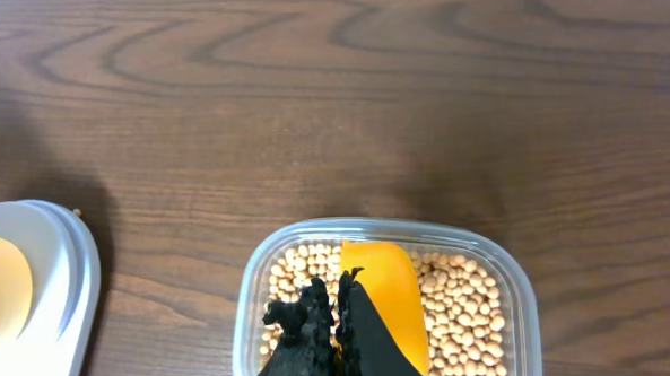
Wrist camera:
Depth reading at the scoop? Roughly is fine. approx. 0.14 m
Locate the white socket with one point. This image doesn't seem to have a white socket in it.
